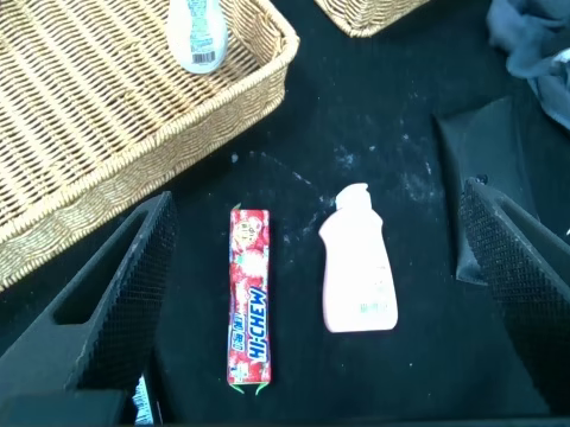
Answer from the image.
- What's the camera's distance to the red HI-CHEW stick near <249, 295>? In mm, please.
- about 277 millimeters
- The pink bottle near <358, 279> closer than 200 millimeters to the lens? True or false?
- false
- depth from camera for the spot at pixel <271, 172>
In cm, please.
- about 33.0 centimeters
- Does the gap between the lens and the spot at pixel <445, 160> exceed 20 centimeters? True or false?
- true
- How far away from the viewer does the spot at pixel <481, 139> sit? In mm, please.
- about 334 millimeters
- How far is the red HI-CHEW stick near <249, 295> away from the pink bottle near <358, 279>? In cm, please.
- about 8.0 centimeters
